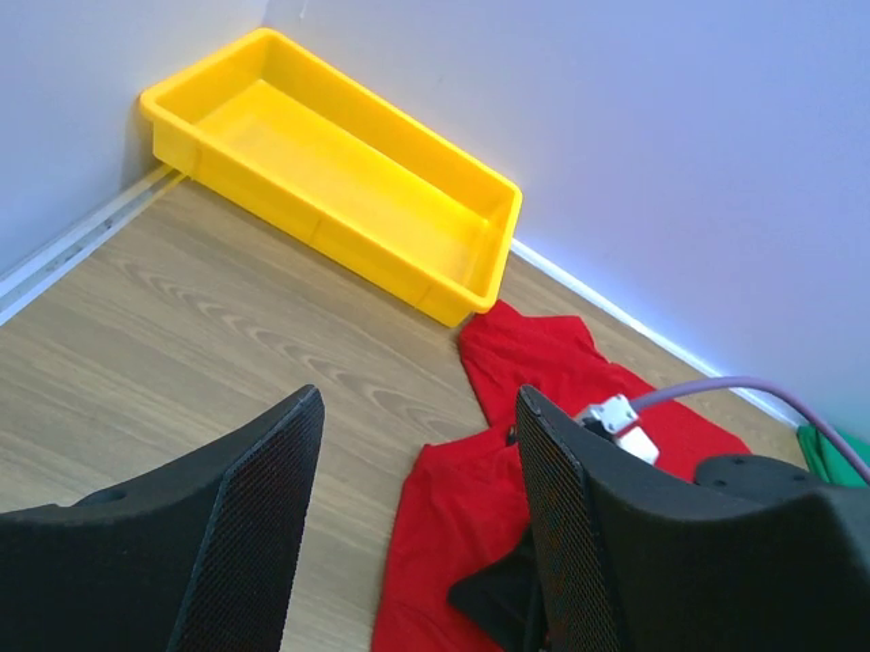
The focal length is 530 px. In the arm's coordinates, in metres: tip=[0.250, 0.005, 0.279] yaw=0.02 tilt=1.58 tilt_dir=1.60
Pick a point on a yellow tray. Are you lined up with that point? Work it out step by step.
Yellow tray: pixel (314, 224)
Where the gripper would land, going straight down: (229, 608)
Offset right in the image: about -0.009 m (measured in the arm's xy plane; from this camera angle, the point appears right of the landing spot)
Offset up in the image: about 0.326 m
Image right, in the arm's axes = (cos(yaw), sin(yaw)) = (cos(0.02), sin(0.02)) = (1.000, 0.020)
Image up, in the arm's axes = (-sin(yaw), cos(yaw)) = (-0.020, 1.000)
Move = offset right * image right + offset up * image up = -0.009 * (1.000, 0.020) + 0.326 * (-0.020, 1.000) = (-0.016, 0.326) m
Goal = tip + move = (0.250, 0.005) + (-0.016, 0.326) = (0.234, 0.331) m
Length of the move = sqrt((-0.016)^2 + 0.326^2) = 0.326 m
Lined up (within 0.02 m)? 0.326 >= 0.02, so no
